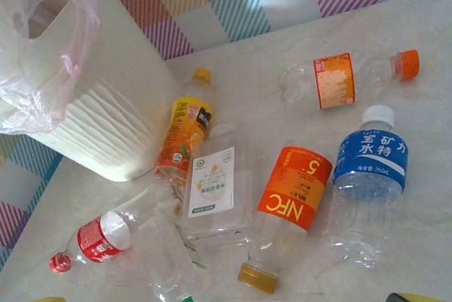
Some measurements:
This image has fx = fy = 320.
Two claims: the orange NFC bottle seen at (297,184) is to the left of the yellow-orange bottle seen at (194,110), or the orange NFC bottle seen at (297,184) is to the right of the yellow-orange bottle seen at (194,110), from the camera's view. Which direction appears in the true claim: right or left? right
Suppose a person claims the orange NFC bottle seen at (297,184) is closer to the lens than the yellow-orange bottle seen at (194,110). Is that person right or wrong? right
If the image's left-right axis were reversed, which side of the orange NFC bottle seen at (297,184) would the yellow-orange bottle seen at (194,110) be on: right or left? right
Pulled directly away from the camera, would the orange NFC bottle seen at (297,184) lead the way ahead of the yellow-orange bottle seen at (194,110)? no
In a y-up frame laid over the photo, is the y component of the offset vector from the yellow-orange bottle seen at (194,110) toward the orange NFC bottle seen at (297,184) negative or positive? negative
